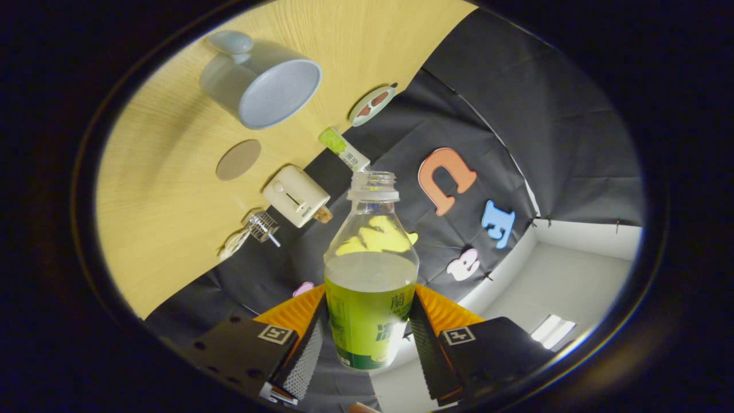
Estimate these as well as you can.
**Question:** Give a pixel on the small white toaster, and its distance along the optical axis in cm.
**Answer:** x=296, y=197, 46.7cm

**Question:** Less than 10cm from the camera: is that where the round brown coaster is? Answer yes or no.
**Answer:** no

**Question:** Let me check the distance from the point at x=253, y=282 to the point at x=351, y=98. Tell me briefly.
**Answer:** ~106.9cm

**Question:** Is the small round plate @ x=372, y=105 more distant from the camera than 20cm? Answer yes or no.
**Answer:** yes

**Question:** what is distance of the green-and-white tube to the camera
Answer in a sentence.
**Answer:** Its depth is about 49.2cm.

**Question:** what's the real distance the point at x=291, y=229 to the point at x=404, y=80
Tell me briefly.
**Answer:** Around 87.1cm, point to point.

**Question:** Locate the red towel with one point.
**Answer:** I can't find the red towel in this picture.

